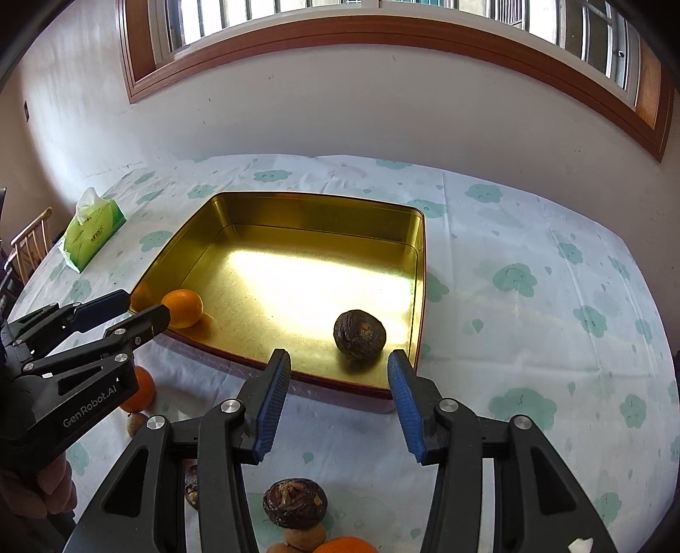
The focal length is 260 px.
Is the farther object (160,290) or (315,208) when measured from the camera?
(315,208)

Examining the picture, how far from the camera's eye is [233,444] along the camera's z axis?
0.199 feet

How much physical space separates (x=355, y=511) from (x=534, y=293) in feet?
0.862

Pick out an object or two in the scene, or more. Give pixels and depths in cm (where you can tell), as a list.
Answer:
- orange (182,306): 19.6 cm
- green tissue pack (93,229)
- gold tin tray (297,272): 25.3 cm
- dark wrinkled fruit (360,334): 17.8 cm
- wooden chair (32,242)

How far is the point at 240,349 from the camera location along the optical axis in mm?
202

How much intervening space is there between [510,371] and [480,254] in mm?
138

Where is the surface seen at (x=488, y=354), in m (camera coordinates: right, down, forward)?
(0.125, 0.054, 0.188)

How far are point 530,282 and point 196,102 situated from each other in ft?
2.688

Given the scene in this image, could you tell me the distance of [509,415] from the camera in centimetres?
15.2

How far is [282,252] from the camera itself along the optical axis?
271 millimetres

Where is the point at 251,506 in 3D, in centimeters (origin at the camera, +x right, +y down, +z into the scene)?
(-5.8, 14.5, 12.3)

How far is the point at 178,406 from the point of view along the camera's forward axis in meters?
0.166

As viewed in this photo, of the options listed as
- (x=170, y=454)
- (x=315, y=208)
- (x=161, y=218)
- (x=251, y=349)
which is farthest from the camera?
(x=161, y=218)

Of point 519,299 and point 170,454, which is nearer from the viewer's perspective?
point 170,454

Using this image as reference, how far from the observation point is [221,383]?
0.595 feet

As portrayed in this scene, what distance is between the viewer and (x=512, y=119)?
35.1cm

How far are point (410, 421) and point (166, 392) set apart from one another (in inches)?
7.85

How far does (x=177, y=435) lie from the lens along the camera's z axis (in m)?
0.061
